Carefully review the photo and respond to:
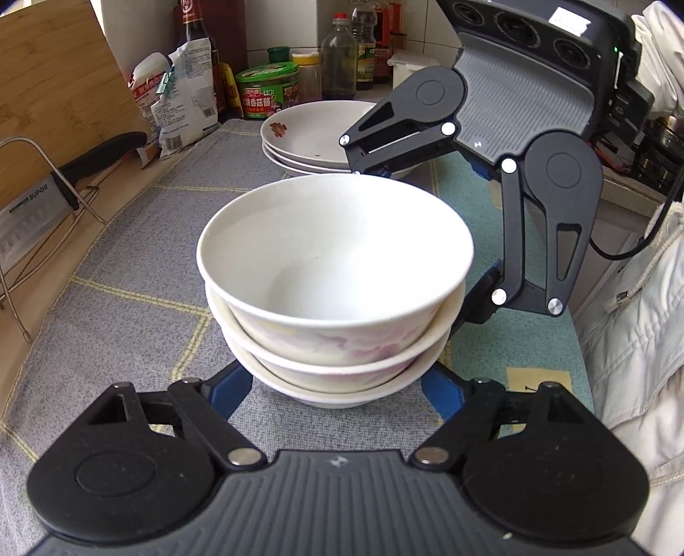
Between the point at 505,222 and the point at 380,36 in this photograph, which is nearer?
the point at 505,222

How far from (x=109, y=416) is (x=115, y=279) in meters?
0.20

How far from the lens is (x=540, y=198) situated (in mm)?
120

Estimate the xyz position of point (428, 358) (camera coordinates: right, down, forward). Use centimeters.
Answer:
(3.3, 2.6, 11.1)

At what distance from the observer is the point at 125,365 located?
0.566 ft

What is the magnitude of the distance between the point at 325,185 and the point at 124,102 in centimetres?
31.9

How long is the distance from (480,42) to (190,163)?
0.35m

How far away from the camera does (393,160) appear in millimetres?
168

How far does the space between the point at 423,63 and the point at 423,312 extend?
0.66 metres

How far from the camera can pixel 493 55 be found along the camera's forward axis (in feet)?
0.39

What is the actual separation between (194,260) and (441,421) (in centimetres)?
21.2

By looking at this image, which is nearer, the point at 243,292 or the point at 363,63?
the point at 243,292

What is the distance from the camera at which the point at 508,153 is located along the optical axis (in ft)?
0.42

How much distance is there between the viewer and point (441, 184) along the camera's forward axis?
31.7cm

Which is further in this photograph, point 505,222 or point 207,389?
point 505,222

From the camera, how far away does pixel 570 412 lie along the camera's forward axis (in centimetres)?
7.0

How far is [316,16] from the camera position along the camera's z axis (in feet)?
1.36

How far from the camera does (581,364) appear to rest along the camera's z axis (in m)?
0.18

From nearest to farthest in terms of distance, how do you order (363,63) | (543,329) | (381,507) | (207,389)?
(381,507), (207,389), (543,329), (363,63)

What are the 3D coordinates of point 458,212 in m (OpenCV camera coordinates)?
(0.114, -0.072, 0.284)

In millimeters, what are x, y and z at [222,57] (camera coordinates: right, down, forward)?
(-192, -380, 399)

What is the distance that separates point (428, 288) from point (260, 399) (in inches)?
4.16

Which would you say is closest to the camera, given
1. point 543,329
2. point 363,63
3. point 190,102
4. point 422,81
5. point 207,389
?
point 207,389
